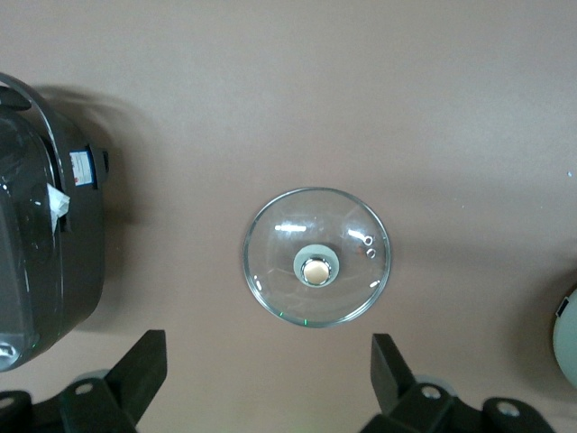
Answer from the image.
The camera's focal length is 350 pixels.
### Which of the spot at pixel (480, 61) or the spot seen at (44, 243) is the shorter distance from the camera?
the spot seen at (44, 243)

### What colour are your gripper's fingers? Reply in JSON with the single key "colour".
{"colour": "black"}

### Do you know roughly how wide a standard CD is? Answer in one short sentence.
A standard CD is about 12 centimetres across.

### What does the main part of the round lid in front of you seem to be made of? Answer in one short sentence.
It seems to be made of clear glass.

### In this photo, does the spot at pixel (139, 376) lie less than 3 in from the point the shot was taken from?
no

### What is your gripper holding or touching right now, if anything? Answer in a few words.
Nothing

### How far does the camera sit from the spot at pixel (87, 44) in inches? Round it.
~21 in

